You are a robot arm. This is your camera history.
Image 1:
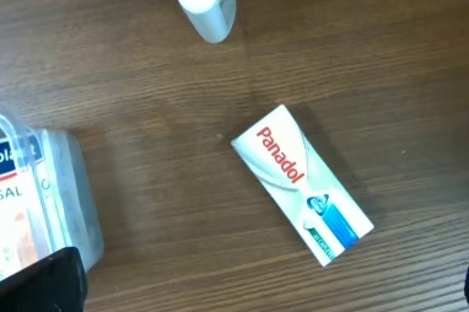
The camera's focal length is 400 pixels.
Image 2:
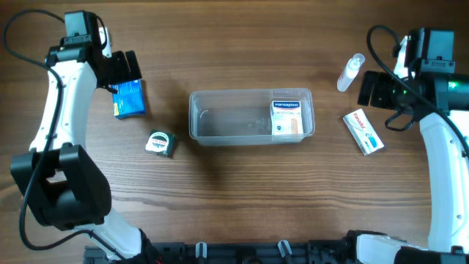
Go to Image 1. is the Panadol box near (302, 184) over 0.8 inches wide Yes.
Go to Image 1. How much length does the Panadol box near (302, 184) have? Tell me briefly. I make the Panadol box near (302, 184) about 4.7 inches.
